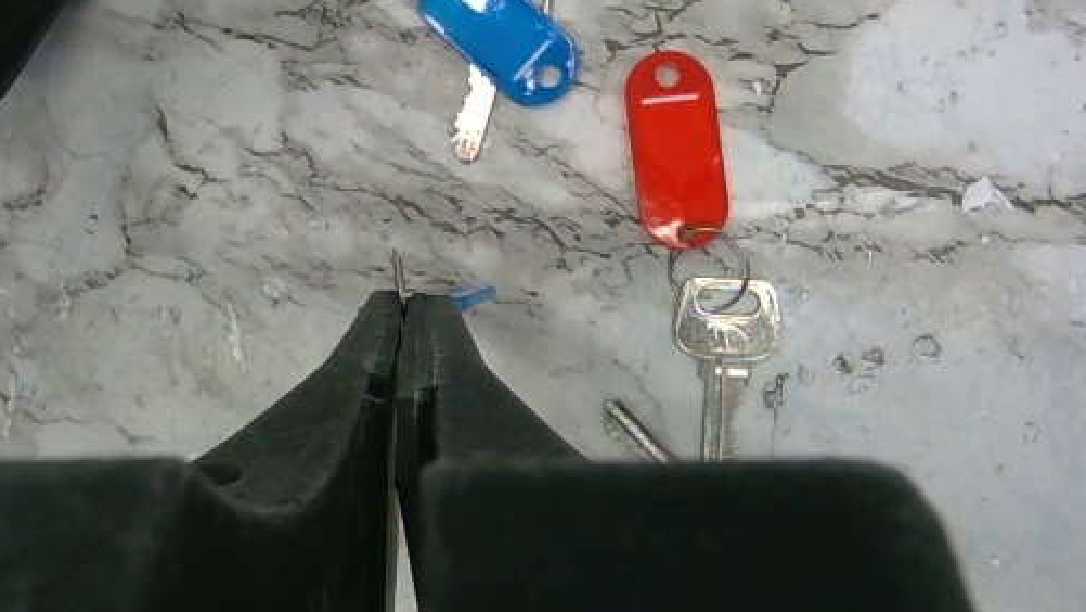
Question: How far does the red-tagged key at [673, 113] extend at its longest?
Answer: 1.9 in

Question: What's the as-the-crow-flies distance from the glossy blue-tagged key at [471, 3] to the red-tagged key at [673, 113]?
Answer: 2.3 in

Question: What gripper opening do I need for the red-tagged key at [673, 113]?
Answer: 0.8 in

